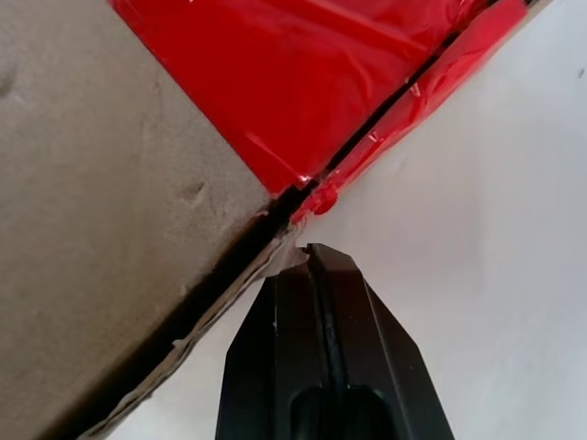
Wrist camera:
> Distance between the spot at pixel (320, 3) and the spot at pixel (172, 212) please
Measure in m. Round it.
0.04 m
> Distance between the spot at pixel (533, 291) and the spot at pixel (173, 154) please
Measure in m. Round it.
0.11 m
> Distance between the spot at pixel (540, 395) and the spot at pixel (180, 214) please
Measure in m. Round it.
0.11 m
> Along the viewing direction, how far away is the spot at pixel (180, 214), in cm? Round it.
6 cm
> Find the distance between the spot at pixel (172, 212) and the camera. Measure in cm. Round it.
6 cm
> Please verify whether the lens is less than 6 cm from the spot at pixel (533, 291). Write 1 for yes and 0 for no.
0
